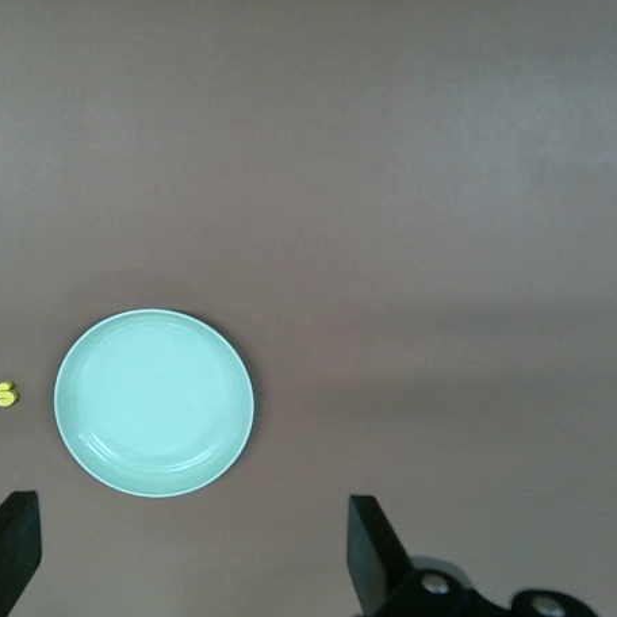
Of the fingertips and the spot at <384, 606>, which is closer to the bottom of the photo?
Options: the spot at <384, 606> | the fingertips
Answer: the spot at <384, 606>
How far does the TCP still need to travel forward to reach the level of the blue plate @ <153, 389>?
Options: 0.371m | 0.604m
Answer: 0.371m
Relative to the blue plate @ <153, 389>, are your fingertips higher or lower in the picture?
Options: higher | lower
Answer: lower
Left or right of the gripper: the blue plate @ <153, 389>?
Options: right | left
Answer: left
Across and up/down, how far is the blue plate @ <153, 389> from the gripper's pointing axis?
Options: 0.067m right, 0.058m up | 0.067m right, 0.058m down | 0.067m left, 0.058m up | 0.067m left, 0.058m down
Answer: 0.067m left, 0.058m down
